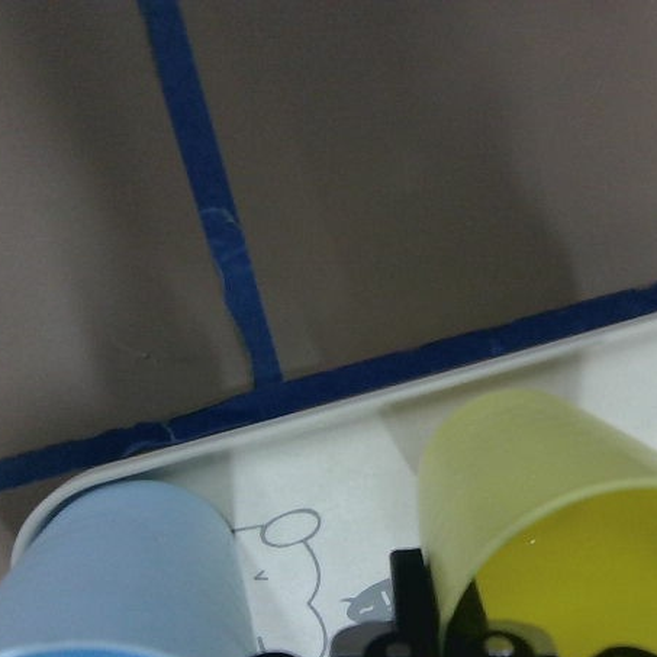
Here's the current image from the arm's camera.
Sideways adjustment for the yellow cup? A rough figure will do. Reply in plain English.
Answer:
The arm's lateral step to align the jaws with the yellow cup is 50 mm to the right.
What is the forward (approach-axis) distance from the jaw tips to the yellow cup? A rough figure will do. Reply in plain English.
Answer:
The approach depth from the fingertips to the yellow cup is about 41 mm.
